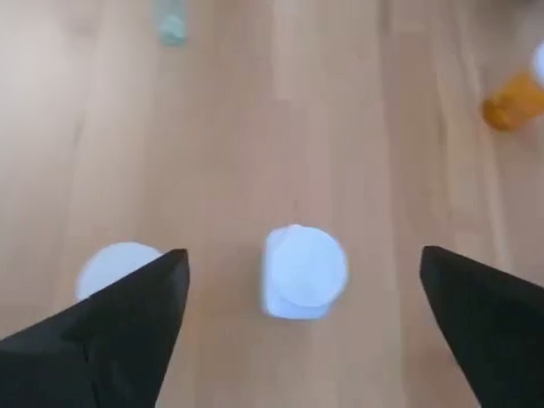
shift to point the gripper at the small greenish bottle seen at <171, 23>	9.2 cm to the left, 8.7 cm up.
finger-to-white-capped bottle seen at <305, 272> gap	7.0 cm.
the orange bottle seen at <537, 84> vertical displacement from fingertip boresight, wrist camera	4.3 cm up.
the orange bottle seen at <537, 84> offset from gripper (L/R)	17.8 cm to the right.
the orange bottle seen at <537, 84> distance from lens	25.9 cm.
